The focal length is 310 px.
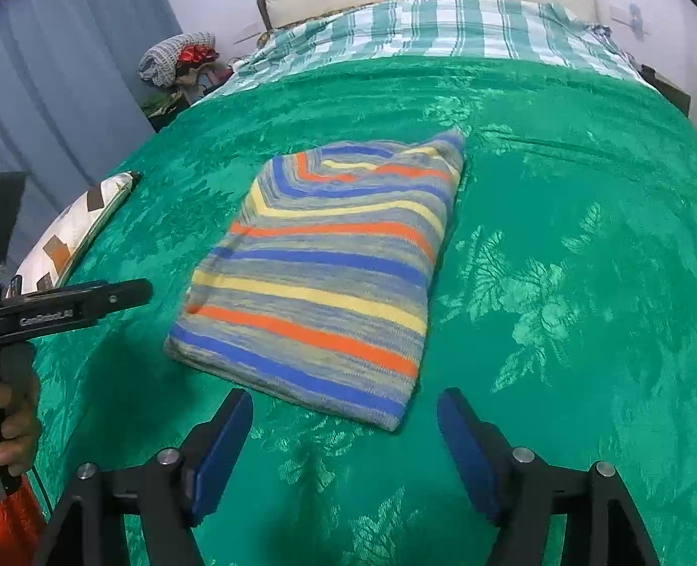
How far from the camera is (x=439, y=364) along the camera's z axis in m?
0.158

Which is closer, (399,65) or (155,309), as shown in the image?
(155,309)

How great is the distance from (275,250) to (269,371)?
0.330 ft

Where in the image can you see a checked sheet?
(439, 31)

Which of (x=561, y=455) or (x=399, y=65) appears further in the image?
(x=399, y=65)

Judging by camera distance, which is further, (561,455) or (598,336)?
(598,336)

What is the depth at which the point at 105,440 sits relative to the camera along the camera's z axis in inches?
6.81

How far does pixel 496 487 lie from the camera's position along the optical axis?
0.057 metres

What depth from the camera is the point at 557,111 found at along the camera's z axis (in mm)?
310

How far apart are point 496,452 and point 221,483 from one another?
7.7 centimetres

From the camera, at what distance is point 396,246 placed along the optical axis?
19.5 cm

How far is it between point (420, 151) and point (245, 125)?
43.5 centimetres

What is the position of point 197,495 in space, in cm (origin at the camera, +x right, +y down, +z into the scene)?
(-3.6, 5.0, 5.5)

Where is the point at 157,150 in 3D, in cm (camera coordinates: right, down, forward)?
(-54.6, -40.1, 72.3)

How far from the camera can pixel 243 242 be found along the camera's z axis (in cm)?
25.5

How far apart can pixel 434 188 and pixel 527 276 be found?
0.318 feet

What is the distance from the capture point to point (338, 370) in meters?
0.163

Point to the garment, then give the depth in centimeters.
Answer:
(333, 278), 19.9 centimeters

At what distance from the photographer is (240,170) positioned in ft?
1.267
